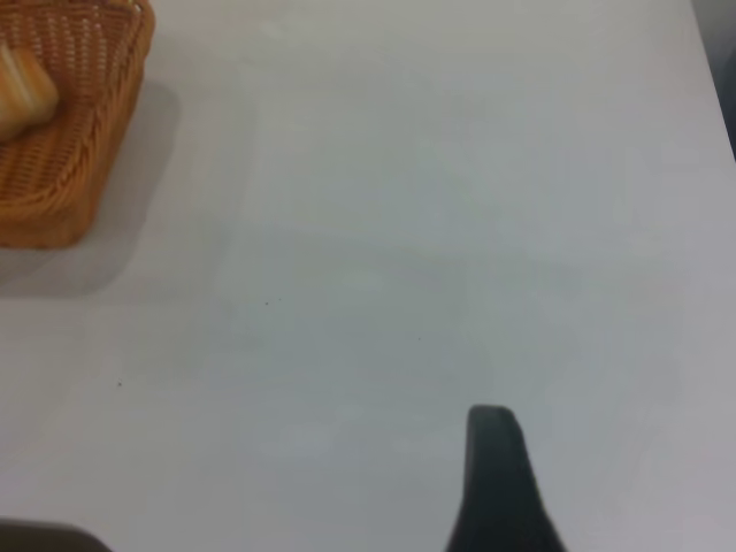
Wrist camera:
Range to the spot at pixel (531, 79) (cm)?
~59.8 centimeters
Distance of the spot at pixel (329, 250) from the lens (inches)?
~19.6 inches
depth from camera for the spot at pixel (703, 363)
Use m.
~0.474 meters
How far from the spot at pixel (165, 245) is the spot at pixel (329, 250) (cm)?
~11.5 centimeters
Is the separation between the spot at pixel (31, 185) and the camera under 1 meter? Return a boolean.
true
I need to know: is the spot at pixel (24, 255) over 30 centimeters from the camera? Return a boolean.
true
